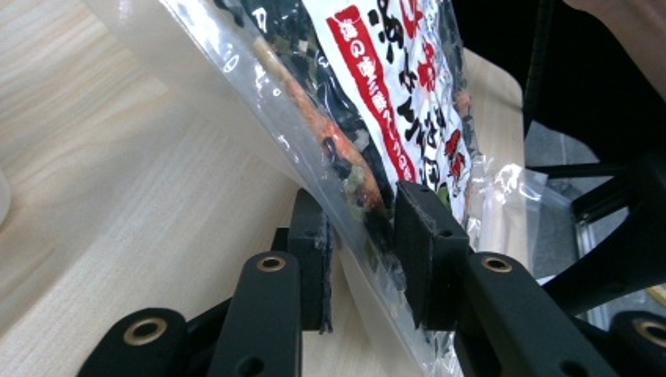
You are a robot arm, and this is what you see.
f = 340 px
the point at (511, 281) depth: 0.065 m.
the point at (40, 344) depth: 0.120 m.
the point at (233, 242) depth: 0.163 m.
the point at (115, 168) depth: 0.162 m.
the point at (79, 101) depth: 0.174 m.
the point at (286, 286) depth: 0.063 m.
